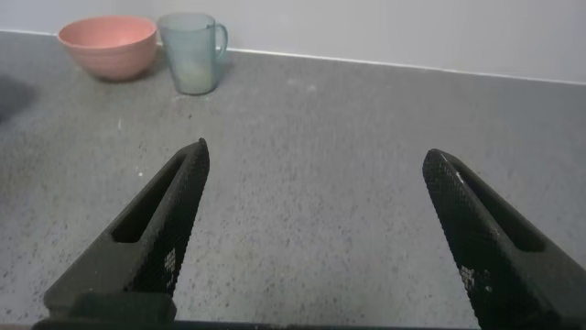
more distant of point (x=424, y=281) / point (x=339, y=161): point (x=339, y=161)
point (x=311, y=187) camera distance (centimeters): 37
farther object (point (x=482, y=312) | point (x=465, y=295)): point (x=465, y=295)
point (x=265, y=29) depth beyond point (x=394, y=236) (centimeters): 29
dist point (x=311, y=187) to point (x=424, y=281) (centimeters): 16
